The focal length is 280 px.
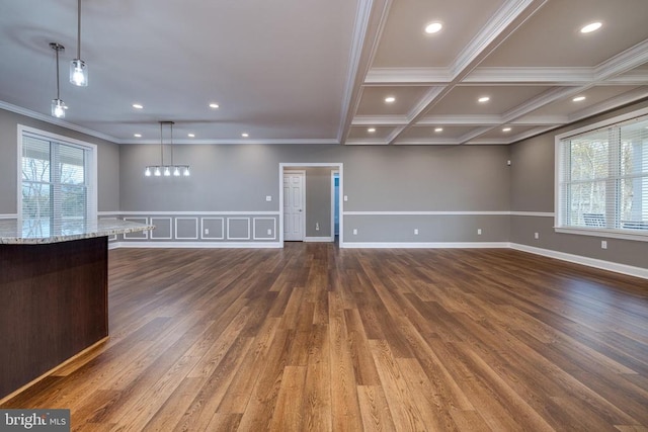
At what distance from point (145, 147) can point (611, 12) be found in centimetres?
797

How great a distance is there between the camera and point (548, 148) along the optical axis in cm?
551

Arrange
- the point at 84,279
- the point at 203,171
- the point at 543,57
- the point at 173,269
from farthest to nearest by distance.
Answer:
the point at 203,171 → the point at 173,269 → the point at 543,57 → the point at 84,279

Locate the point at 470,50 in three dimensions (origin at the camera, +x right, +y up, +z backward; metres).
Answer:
(1.49, 1.69, -2.80)

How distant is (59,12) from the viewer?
229 centimetres

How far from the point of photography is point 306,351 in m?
1.91

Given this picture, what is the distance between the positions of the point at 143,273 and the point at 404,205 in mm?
5414

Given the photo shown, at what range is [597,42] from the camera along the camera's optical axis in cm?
276

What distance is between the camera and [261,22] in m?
2.42

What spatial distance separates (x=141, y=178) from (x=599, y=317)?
8.24 m

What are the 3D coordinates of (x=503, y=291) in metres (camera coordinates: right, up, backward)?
(2.11, -0.89, -3.24)

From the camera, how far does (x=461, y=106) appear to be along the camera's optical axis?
178 inches

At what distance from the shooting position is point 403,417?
4.28 feet

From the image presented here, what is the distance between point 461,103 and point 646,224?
303 centimetres

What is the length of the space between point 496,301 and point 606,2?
108 inches

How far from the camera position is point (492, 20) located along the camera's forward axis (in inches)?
94.5

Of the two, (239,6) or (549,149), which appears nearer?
(239,6)

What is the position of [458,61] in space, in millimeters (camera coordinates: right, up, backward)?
(1483, 1713, -3049)

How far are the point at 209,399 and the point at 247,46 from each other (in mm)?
2977

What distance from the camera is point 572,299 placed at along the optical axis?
293cm

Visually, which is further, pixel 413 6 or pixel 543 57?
pixel 543 57

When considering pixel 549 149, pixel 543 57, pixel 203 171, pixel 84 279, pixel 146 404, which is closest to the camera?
pixel 146 404

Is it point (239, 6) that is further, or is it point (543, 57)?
point (543, 57)
